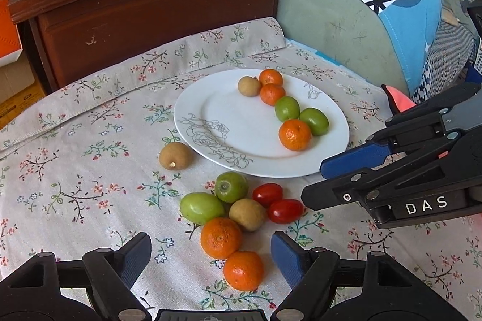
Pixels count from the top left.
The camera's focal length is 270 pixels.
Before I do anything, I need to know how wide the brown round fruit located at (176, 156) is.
3.2 cm
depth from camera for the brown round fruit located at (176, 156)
24.9 cm
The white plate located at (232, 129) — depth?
29.7 cm
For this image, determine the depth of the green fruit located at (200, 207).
21.2 cm
